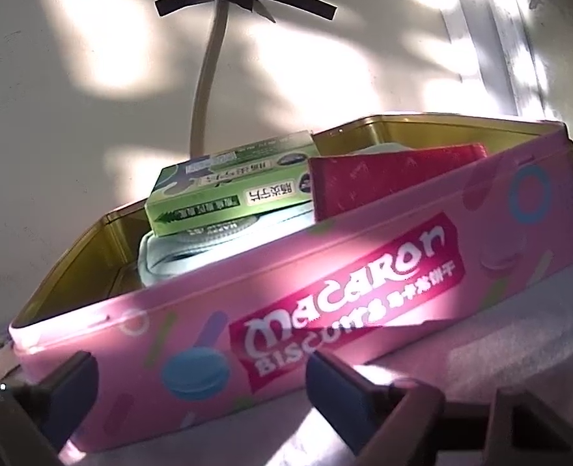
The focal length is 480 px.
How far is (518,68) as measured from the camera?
0.543 m

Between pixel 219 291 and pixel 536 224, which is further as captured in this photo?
pixel 536 224

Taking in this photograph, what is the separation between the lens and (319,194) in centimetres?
25.0

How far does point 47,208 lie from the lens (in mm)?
483

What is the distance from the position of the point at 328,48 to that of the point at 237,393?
0.440 metres

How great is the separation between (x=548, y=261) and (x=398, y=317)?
0.306 feet

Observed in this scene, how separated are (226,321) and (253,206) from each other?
0.143 m

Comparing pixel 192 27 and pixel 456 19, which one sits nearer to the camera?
pixel 192 27

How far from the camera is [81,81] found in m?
0.465

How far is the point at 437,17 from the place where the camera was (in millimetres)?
571

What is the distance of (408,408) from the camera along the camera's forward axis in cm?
8.6

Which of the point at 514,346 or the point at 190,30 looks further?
the point at 190,30

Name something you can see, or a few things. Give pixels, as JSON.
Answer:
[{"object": "red box", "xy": [392, 177]}]

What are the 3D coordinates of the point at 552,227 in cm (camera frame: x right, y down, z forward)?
(14.1, -0.4, 22.9)

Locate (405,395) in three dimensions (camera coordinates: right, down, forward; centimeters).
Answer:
(2.5, 3.3, 9.5)

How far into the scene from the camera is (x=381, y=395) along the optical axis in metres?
0.100

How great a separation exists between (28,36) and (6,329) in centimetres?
31.8

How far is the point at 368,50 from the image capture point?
21.75 inches
